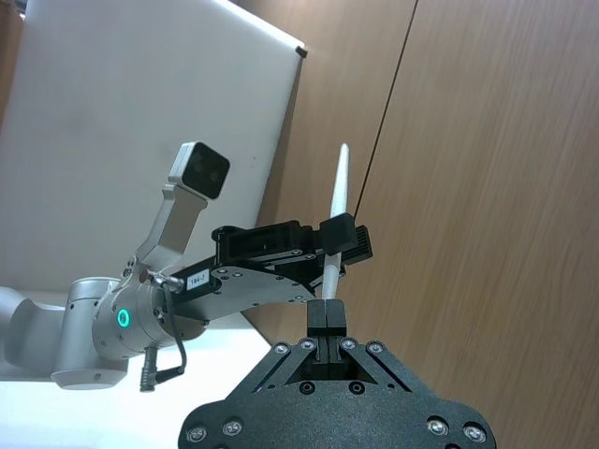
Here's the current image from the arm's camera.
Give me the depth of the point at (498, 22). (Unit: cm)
48.4 centimeters

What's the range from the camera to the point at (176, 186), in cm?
30.2 centimeters

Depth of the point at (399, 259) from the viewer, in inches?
21.7 inches

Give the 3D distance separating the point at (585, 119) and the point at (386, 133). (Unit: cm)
29.2 centimeters

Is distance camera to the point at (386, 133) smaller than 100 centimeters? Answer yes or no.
Yes

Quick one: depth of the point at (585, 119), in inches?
14.9 inches

